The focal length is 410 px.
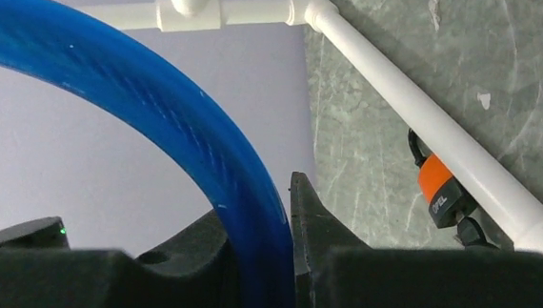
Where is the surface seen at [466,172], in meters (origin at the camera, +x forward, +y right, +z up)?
(0.250, 0.120, -0.011)

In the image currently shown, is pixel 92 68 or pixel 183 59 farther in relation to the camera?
pixel 183 59

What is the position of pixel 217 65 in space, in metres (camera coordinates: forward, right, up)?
(0.557, -0.072, 0.120)

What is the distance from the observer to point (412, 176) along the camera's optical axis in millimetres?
355

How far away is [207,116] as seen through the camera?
7.8 cm

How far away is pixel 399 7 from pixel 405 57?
42 millimetres

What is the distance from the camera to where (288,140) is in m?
0.602

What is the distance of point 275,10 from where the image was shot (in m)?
0.435

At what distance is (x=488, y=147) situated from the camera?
0.864ft

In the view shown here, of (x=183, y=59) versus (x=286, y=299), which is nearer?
(x=286, y=299)

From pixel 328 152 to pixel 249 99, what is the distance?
13.4 centimetres

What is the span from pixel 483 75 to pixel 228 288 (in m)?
0.240

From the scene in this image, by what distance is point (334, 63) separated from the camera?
46.7cm

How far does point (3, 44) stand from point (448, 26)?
0.280 meters

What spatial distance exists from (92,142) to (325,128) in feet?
0.976

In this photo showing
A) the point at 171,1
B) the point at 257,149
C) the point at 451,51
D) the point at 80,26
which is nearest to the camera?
the point at 80,26

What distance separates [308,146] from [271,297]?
1.705 ft

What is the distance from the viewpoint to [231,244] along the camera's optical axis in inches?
3.29

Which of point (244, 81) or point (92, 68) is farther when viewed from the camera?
point (244, 81)

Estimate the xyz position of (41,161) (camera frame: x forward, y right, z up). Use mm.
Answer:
(528, -285, -9)

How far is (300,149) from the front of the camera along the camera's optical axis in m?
0.608

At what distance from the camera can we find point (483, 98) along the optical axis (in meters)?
0.259

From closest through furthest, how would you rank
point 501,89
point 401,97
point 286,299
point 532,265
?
point 532,265 < point 286,299 < point 501,89 < point 401,97
